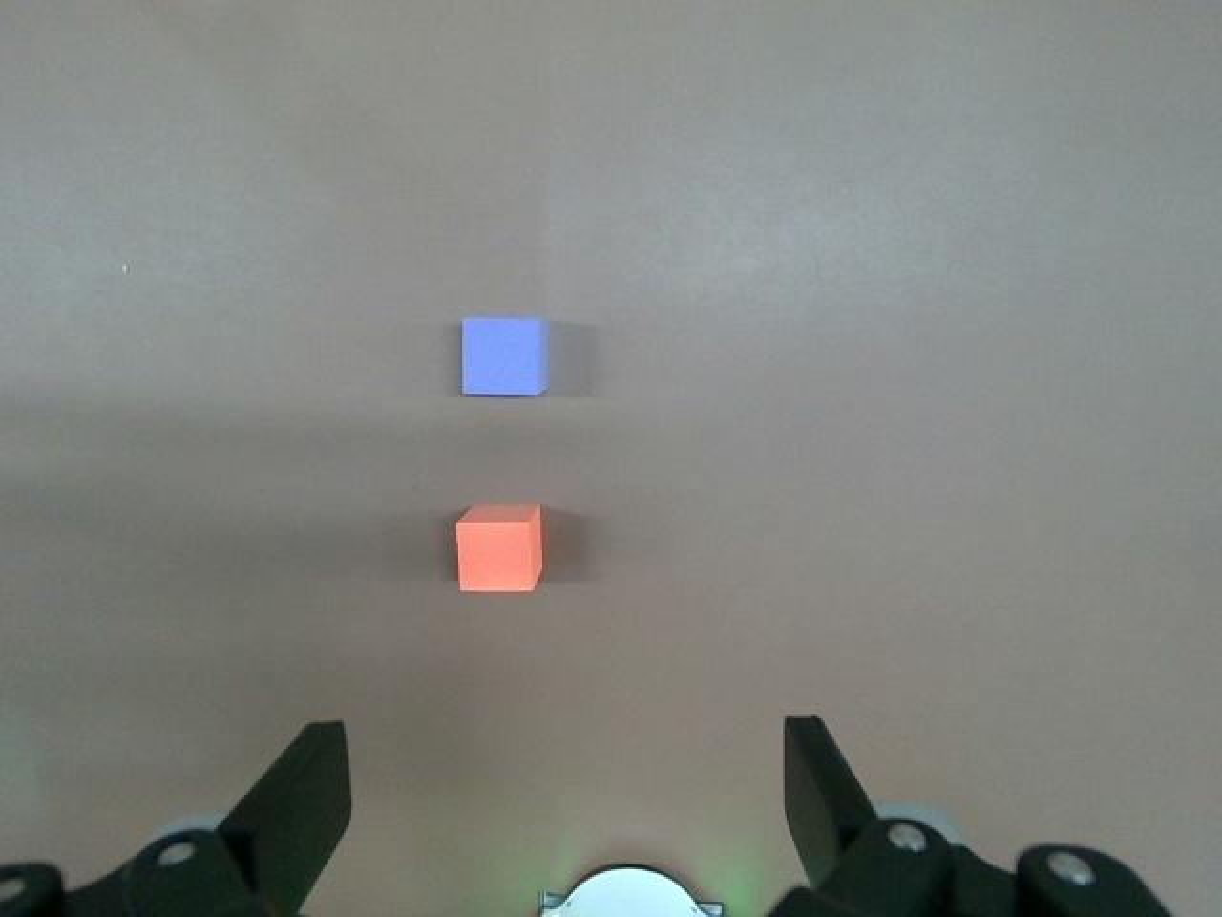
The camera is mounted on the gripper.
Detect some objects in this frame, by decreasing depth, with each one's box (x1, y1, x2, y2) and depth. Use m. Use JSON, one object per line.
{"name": "orange cube", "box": [456, 504, 542, 592], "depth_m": 0.612}
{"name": "blue cube", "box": [462, 317, 548, 397], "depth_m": 0.582}

